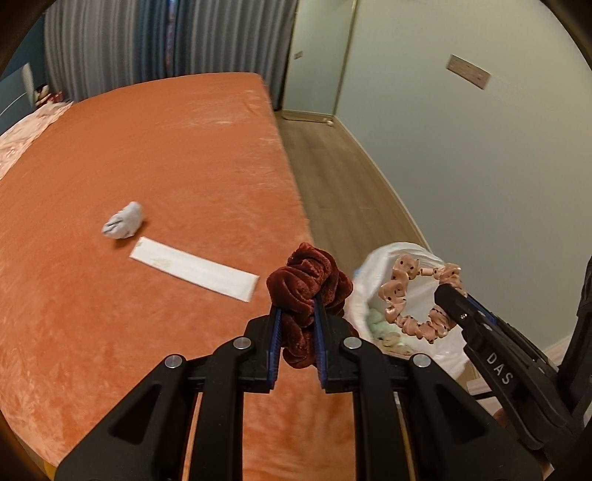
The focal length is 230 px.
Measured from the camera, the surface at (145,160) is 47 cm away.
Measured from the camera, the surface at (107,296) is 26 cm away.
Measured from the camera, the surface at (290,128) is 172 cm away.
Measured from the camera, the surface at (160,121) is 60 cm away.
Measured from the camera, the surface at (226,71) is 143 cm away.
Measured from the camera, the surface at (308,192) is 124 cm away.
